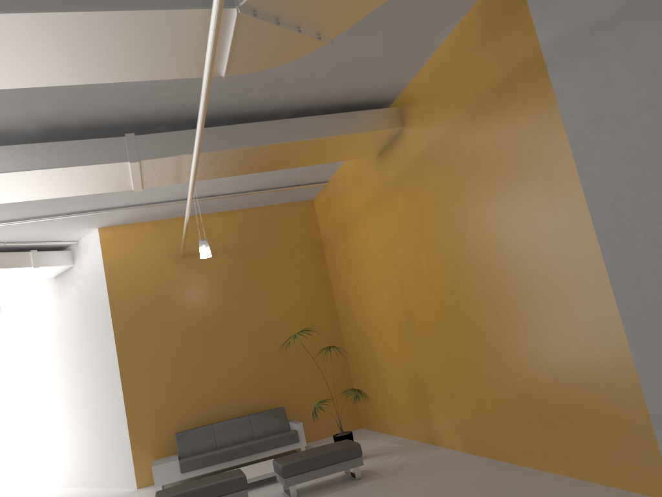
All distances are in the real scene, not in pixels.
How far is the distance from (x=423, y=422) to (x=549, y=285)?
3714 millimetres

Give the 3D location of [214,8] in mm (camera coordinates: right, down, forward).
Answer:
(-711, -1468, 3513)

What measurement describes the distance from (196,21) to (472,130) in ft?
9.84

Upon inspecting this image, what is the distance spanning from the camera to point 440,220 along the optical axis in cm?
678

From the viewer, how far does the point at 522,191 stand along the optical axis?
208 inches

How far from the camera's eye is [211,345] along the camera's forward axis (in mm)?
10301

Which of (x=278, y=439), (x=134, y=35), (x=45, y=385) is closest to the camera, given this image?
(x=134, y=35)

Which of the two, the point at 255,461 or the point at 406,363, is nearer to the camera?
the point at 406,363

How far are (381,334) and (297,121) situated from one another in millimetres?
3830

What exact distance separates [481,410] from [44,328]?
9.36 meters

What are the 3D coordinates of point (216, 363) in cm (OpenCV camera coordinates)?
(-204, 205, 1026)

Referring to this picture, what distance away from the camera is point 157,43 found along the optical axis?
4.34 m

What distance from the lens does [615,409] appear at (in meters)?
4.59

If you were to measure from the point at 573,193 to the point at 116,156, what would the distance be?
15.1ft

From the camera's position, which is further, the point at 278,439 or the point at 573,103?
the point at 278,439

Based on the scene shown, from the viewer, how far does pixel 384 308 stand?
882cm

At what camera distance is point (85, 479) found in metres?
10.8

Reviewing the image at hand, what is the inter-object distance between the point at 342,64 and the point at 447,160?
1558 millimetres

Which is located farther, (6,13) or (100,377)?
(100,377)

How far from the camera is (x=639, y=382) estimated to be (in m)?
4.32

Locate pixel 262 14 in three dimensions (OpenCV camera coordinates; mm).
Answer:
(-513, -1740, 4268)

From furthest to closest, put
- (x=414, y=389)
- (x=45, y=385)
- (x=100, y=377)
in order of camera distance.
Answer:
(x=45, y=385) > (x=100, y=377) > (x=414, y=389)

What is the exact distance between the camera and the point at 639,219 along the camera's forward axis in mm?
4294
